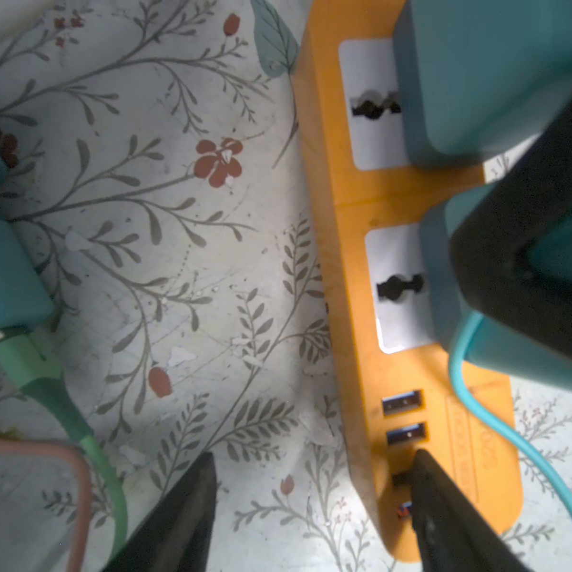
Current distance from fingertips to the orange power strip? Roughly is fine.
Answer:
approx. 7 centimeters
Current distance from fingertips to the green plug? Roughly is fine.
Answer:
approx. 9 centimeters
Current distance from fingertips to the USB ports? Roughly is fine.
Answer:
approx. 3 centimeters
